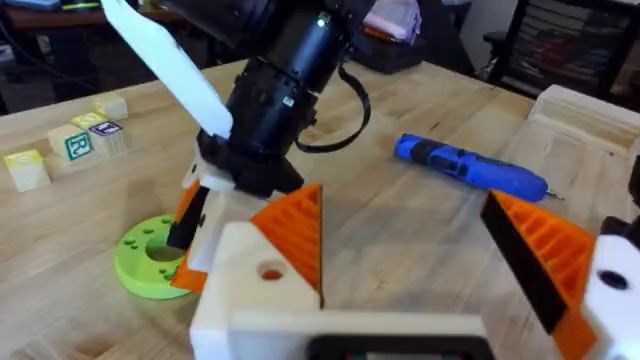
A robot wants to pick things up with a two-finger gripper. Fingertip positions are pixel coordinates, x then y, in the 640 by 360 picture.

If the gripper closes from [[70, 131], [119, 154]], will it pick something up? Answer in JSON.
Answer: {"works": true}

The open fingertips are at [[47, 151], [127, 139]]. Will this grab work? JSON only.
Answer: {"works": true}

